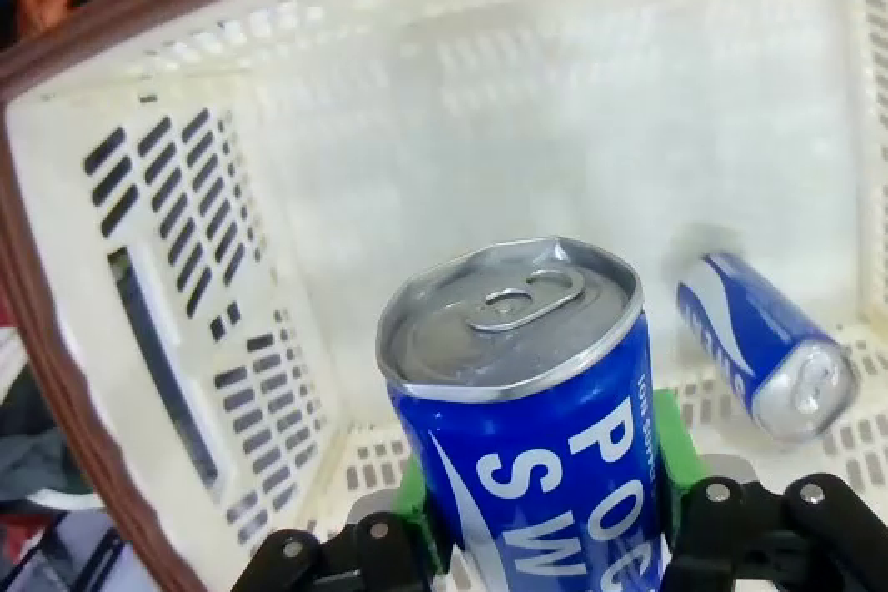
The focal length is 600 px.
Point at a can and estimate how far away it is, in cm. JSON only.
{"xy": [517, 367], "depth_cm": 10.5}
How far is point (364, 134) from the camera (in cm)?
32.2
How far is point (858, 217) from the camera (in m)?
0.360
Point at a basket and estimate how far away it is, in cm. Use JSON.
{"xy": [635, 55], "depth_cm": 32.4}
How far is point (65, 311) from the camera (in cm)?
15.2
